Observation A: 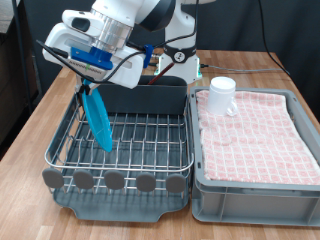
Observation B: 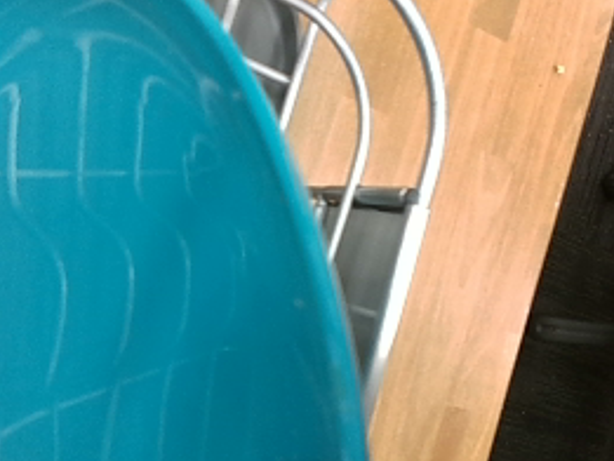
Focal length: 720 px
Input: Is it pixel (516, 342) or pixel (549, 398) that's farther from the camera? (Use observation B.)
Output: pixel (549, 398)
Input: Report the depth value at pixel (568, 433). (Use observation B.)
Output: around 4.6 ft
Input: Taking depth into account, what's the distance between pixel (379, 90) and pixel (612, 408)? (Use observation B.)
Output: around 4.4 ft
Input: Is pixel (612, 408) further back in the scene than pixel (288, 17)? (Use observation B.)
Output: yes
